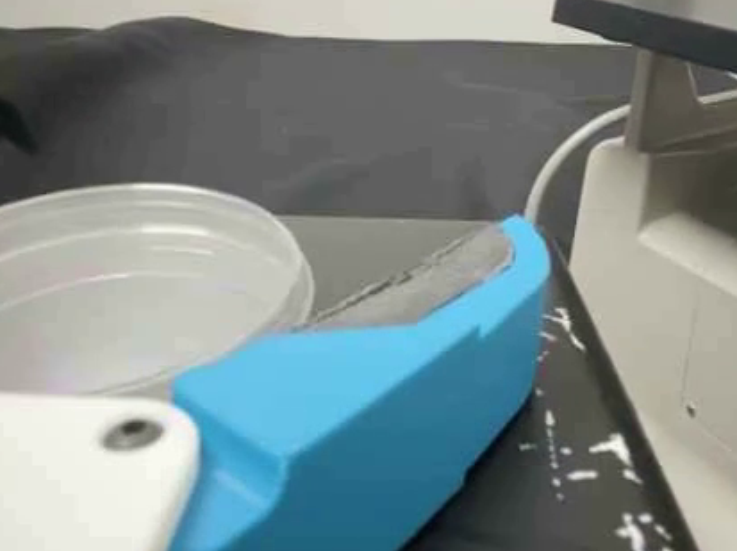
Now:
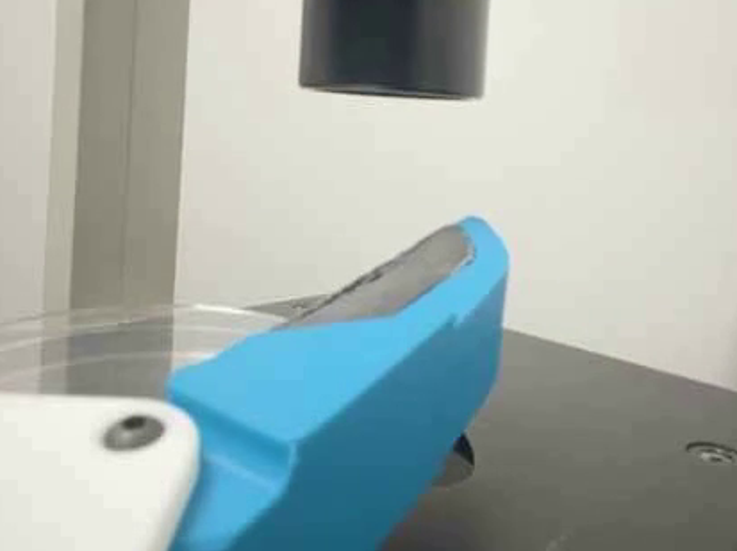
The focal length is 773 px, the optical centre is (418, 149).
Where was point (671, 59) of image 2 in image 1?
out of view
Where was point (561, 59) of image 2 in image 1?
out of view
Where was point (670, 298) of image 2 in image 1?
out of view
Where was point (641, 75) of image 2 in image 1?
out of view
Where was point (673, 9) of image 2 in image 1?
out of view
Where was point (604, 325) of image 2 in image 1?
out of view
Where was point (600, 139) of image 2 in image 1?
out of view
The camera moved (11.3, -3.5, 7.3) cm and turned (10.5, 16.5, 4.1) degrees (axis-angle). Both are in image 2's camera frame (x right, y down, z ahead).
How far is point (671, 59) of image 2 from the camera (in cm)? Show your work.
Match in image 1: out of view, so can't triangulate
Depth by eye ≈ 39.7 cm
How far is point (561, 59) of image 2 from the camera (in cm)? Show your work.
Match in image 1: out of view, so can't triangulate
Depth by eye ≈ 43.0 cm
